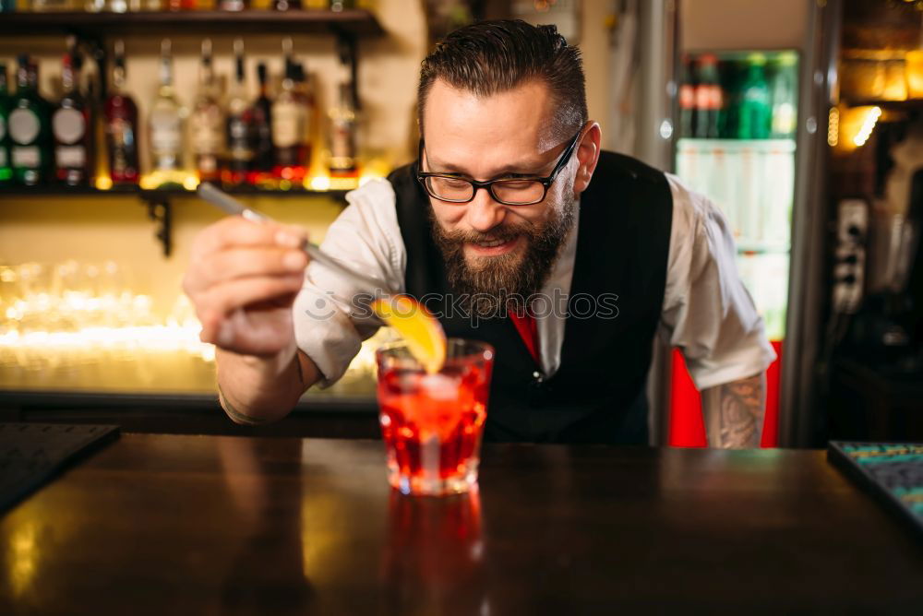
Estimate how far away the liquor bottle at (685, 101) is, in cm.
254.9
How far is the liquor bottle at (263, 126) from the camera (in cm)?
242.8
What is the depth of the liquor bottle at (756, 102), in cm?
260.0
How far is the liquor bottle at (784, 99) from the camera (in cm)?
257.4
